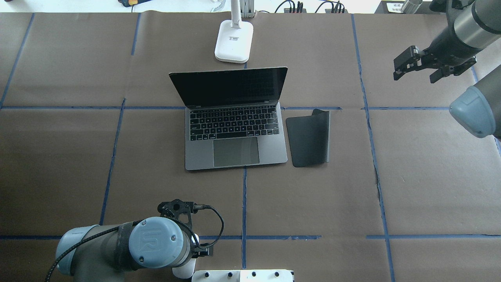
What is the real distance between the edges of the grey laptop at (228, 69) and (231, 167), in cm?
33.7
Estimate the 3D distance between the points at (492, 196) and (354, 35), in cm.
67.3
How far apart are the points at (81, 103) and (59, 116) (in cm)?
7.7
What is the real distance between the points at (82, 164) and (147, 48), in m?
0.451
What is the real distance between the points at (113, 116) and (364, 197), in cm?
81.6
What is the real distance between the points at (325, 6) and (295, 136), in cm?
67.9
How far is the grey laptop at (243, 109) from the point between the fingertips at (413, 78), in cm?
47.6
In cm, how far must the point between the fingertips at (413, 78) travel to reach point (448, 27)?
16.3
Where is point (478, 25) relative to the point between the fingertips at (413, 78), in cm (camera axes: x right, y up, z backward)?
-1.6, 3.9, 21.0
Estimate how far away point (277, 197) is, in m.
0.797
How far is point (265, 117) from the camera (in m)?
0.878
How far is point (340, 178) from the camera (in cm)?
82.0
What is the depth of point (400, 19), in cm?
103.0
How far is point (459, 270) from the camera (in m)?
0.735
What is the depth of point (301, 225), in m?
0.767
